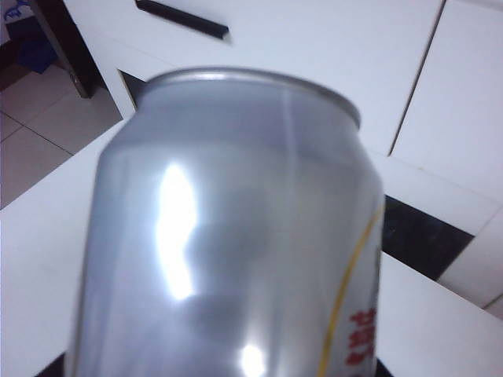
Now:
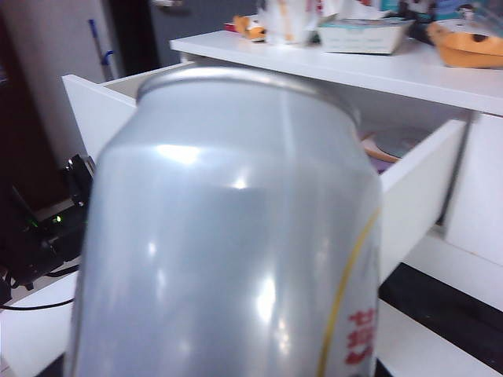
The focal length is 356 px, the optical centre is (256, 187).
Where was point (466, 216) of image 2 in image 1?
[420, 133]
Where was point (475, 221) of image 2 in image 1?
[430, 139]
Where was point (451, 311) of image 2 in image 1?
[399, 222]
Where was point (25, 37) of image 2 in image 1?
out of view
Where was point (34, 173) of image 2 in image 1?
out of view
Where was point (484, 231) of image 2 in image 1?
[440, 150]
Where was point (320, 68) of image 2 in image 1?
out of view
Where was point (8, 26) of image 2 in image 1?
out of view
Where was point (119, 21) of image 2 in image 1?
out of view
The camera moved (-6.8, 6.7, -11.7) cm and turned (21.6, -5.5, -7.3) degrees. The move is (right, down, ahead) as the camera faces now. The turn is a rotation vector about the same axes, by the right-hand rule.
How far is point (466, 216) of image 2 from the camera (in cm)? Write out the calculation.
Match in image 1: (420, 133)
Lens distortion: small
With the camera's turn undone = (420, 133) rotated by (-21.6, 5.5, 7.3) degrees = (466, 295)
Shift in y = 295 − 216 = 79 px
Pixels from centre = 295 − 187 = 108 px
Depth = (focal length × move down − pixels from centre × move ahead) / shift = (356 × 6.7 − 108 × (-11.7)) / 79 = (2385.2 − (-1263.6)) / 79 = 3648.8 / 79 = 46.2 cm
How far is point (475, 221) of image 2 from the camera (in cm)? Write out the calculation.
Match in image 1: (430, 139)
Lens distortion: small
With the camera's turn undone = (430, 139) rotated by (-21.6, 5.5, 7.3) degrees = (478, 304)
Shift in y = 304 − 221 = 83 px
Pixels from centre = 304 − 187 = 117 px
Depth = (focal length × move down − pixels from centre × move ahead) / shift = (356 × 6.7 − 117 × (-11.7)) / 83 = (2385.2 − (-1368.9)) / 83 = 3754.1 / 83 = 45.2 cm
